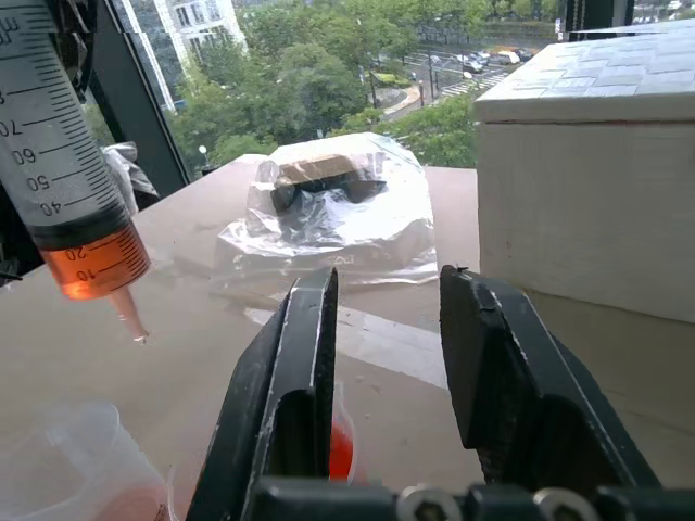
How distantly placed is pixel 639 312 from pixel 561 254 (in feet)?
0.246

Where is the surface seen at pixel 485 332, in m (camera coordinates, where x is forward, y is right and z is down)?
(0.071, 0.024, 0.012)

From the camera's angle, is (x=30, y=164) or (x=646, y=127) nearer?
(x=30, y=164)

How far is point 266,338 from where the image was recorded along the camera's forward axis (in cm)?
7.3

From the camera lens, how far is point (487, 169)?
0.346 m

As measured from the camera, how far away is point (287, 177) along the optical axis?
576 mm

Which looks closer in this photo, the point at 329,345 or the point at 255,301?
the point at 329,345

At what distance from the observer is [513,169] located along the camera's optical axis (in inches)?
13.16

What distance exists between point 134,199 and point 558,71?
0.933m

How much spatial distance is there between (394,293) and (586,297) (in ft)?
0.552

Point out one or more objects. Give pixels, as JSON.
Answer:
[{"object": "clear plastic bag", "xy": [326, 212]}]

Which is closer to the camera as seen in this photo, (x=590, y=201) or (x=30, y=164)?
(x=30, y=164)

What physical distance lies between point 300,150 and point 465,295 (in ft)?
1.856

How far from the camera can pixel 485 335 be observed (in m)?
0.071

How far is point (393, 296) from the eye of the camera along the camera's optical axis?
1.405 ft

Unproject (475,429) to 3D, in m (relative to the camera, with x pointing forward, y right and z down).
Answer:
(0.076, 0.023, 0.029)

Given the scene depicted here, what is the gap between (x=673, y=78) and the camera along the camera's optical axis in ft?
0.928

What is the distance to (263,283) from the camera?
1.655 feet
